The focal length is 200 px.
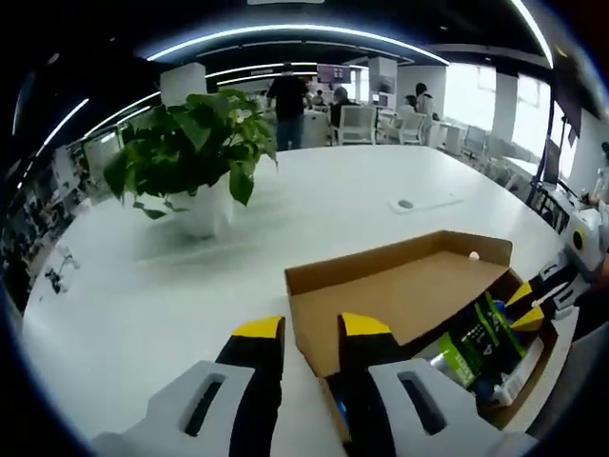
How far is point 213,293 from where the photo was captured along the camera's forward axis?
0.939ft

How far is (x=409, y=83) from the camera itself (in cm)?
446.5

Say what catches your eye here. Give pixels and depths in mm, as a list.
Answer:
- leafy potted plant (195,157): 263 mm
- large white table (362,205): 487 mm
- open shoe box (400,286): 242 mm

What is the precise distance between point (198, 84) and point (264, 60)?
2.13 meters

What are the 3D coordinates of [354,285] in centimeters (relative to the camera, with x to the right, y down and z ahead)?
(6.0, 8.2, 27.1)

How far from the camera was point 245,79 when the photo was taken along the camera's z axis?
4.67m

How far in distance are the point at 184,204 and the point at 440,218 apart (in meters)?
0.57

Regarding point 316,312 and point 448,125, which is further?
point 448,125

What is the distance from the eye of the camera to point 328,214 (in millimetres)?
456

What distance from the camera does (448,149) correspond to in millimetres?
3647

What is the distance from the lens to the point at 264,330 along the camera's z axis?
0.287ft

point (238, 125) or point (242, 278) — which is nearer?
point (242, 278)

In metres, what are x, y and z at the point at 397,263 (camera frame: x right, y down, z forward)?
(0.138, 0.058, 0.300)

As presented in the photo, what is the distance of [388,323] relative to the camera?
17.2cm

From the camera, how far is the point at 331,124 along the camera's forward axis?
8.408 feet

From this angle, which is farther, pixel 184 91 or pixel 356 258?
pixel 184 91

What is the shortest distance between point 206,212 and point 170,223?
19.8cm

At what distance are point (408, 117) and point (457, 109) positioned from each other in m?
2.87
